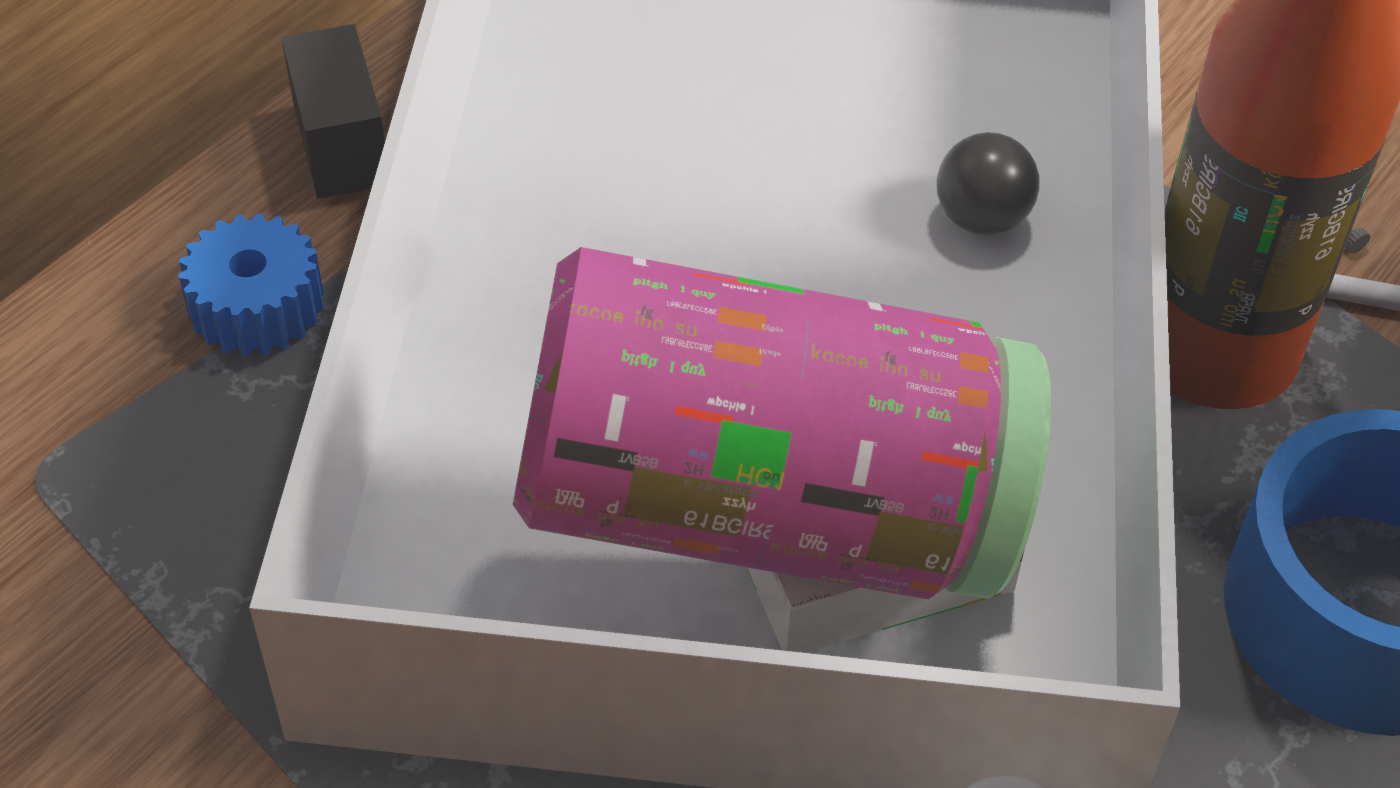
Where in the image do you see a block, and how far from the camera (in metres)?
(335,109), 0.782 metres

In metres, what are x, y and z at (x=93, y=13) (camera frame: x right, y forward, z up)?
(-0.299, 1.049, 0.187)

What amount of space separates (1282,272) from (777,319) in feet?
0.62

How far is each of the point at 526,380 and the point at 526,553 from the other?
7.3 cm

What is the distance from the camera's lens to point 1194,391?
29.25 inches

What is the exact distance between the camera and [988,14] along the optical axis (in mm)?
868

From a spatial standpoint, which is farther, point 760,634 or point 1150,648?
point 760,634

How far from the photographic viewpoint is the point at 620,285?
1.975 ft

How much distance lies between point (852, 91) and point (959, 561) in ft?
0.93

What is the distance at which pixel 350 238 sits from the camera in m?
0.79

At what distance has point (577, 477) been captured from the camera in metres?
0.59

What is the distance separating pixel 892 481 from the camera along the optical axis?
595 millimetres

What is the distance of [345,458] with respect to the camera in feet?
2.24

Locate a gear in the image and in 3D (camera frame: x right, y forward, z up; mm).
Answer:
[251,284], at (-157, 744, 38)

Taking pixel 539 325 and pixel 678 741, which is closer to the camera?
pixel 678 741

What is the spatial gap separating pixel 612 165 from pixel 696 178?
0.03 metres

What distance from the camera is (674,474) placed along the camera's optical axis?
23.35 inches

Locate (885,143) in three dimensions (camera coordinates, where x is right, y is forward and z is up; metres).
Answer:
(0.071, 0.821, 0.096)

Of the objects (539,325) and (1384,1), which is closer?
(1384,1)
